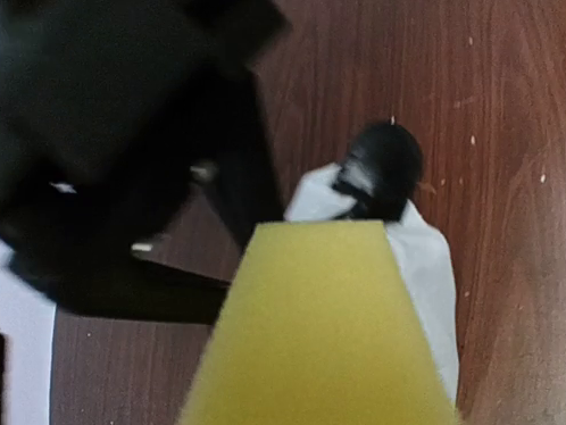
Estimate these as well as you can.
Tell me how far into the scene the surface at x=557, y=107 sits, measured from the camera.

20.3 cm

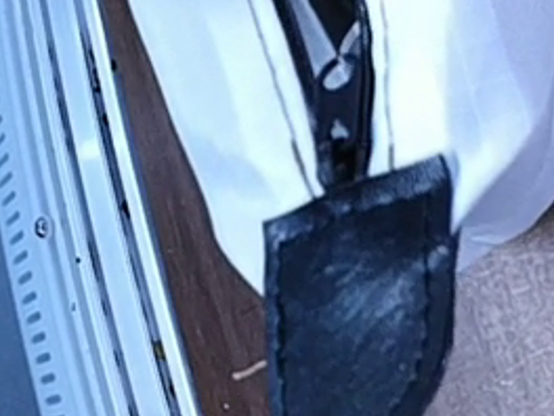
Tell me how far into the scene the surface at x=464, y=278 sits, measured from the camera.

19.6 cm

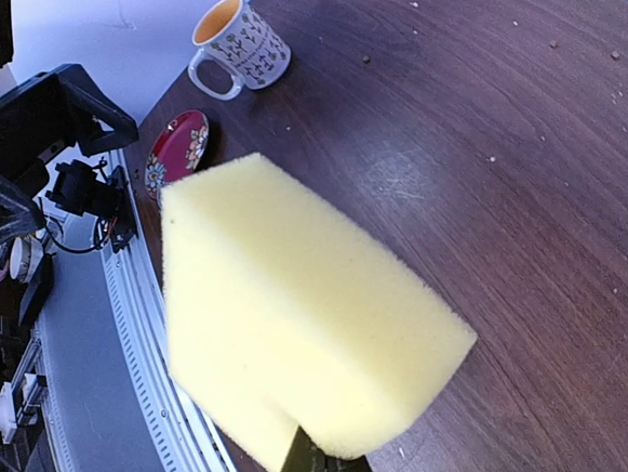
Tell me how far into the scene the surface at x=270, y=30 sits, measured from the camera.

44.5 cm

